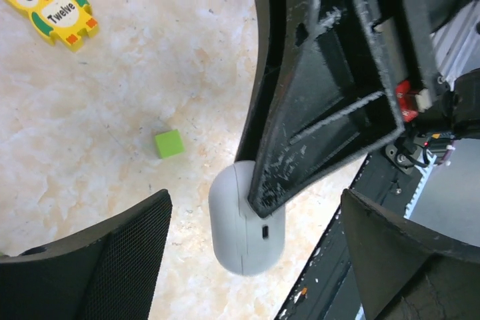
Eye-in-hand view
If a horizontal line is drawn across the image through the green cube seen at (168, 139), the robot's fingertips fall below it.
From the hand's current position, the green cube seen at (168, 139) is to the left.
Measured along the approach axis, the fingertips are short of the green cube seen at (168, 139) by 12.9 centimeters.
